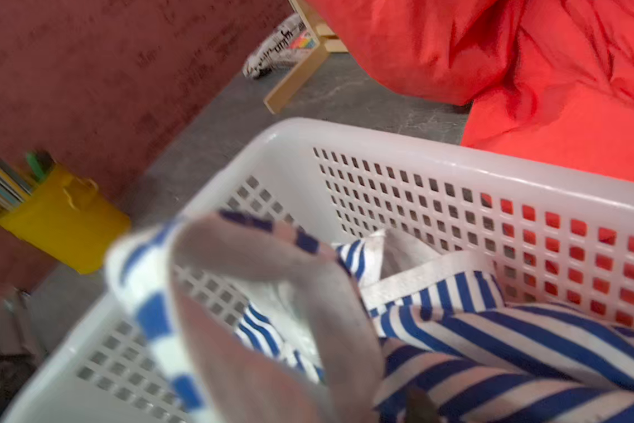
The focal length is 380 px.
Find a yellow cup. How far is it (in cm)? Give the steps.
Location: (67, 221)
Endpoints: (43, 250), (84, 179)
Span in pixels = sqrt((84 - 43)^2 + (250 - 179)^2) = 82 px
True span ≈ 9.8 cm
Distance from the camera = focal length * true span / span in pixels = 380 * 9.8 / 82 = 45.4 cm
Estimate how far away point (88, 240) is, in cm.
48.9
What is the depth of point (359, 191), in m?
0.271
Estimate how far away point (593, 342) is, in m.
0.123
